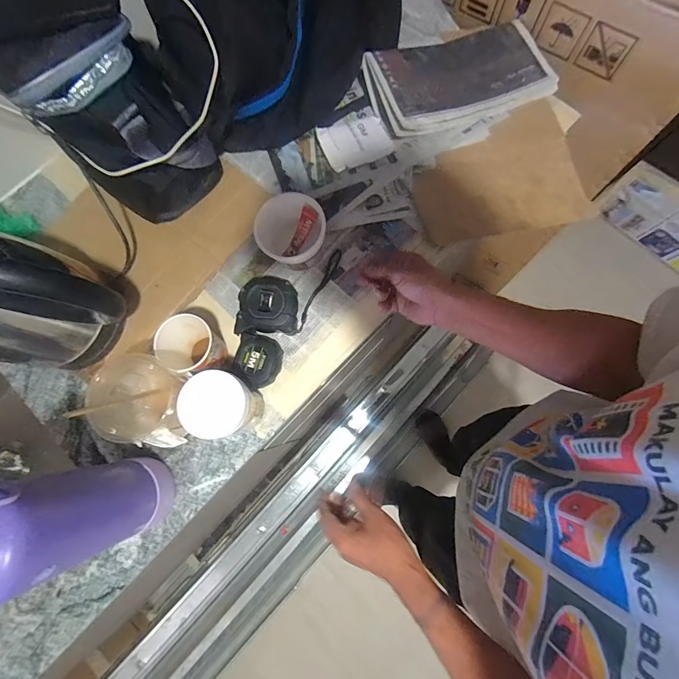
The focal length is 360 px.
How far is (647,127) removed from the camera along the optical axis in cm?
63.6

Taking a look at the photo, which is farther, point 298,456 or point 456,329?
point 298,456

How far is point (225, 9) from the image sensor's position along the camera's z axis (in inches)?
18.22

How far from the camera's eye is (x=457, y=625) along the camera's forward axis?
37.2cm

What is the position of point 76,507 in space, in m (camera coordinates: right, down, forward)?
(-0.244, 0.156, 0.331)

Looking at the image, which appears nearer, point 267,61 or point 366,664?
point 267,61

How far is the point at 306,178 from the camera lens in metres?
0.554

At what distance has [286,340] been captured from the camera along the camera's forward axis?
524 mm

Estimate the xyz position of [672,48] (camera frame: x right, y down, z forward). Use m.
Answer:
(0.509, -0.445, 0.545)

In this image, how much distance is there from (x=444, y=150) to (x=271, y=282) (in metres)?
0.353

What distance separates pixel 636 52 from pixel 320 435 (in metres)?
1.279

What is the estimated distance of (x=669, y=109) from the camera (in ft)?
1.955

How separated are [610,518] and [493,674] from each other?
23.0 cm

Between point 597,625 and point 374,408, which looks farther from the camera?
point 374,408

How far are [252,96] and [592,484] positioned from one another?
0.628 meters

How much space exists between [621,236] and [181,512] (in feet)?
6.066

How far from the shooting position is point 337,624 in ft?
4.284

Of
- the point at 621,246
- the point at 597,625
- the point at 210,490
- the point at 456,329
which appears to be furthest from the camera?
the point at 621,246

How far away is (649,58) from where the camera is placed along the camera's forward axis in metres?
0.570

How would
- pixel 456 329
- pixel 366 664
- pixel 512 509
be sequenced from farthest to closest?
pixel 366 664
pixel 456 329
pixel 512 509

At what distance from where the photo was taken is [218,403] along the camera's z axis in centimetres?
41.9

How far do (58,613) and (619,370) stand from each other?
738 mm

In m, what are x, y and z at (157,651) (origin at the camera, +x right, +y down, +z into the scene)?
(-0.615, 1.054, 1.205)
